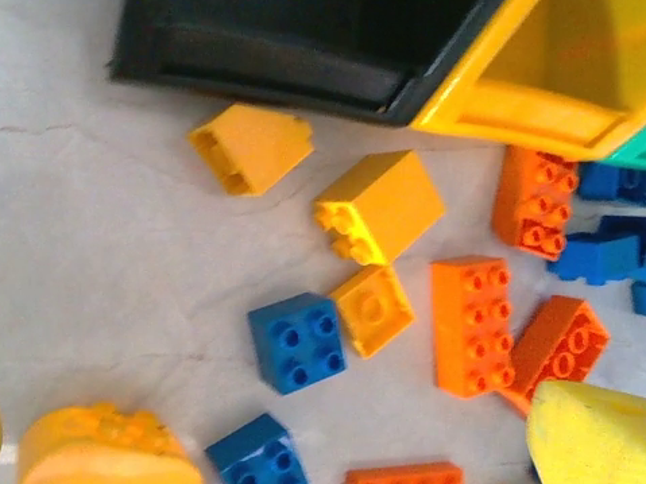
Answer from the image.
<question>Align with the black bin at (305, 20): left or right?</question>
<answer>That's right.</answer>
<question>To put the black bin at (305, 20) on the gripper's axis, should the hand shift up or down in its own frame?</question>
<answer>It's up in the gripper's frame.</answer>
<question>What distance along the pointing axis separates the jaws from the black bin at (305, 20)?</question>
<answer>Around 172 mm forward.</answer>
